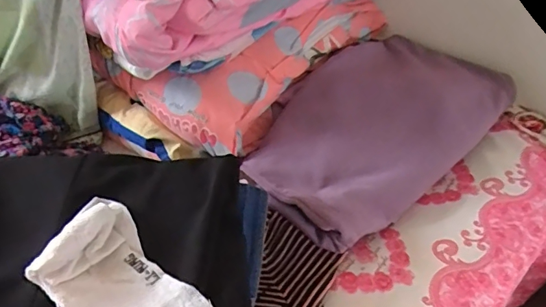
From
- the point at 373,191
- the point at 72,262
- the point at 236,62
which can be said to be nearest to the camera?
the point at 72,262

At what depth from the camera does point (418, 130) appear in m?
0.676

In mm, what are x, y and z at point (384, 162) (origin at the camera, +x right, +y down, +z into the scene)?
(160, 14, 655)

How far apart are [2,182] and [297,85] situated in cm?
45.5

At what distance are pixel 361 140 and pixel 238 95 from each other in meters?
0.191

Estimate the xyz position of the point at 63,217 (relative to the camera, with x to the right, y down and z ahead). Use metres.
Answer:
(-0.220, 0.068, 0.477)

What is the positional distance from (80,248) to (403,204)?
1.379ft

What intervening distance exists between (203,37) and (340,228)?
1.017 feet

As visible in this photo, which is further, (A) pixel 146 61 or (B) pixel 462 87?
(B) pixel 462 87

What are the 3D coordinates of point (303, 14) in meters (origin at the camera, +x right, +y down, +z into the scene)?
(0.051, -0.234, 0.764)

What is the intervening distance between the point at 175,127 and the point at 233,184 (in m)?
0.175

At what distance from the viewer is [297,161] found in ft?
2.143

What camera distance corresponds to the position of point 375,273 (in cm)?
57.6

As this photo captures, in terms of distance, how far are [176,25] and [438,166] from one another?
1.353ft

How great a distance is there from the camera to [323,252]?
23.20 inches

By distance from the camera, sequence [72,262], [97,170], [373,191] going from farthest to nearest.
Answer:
1. [373,191]
2. [97,170]
3. [72,262]

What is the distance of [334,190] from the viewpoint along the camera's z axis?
624 millimetres

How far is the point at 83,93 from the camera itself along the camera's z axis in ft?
2.275

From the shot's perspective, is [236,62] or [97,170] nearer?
[97,170]

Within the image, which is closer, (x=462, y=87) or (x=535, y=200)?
(x=535, y=200)

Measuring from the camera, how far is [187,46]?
0.609 m

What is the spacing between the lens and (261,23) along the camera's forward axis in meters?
0.684

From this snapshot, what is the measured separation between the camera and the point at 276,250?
1.923 feet
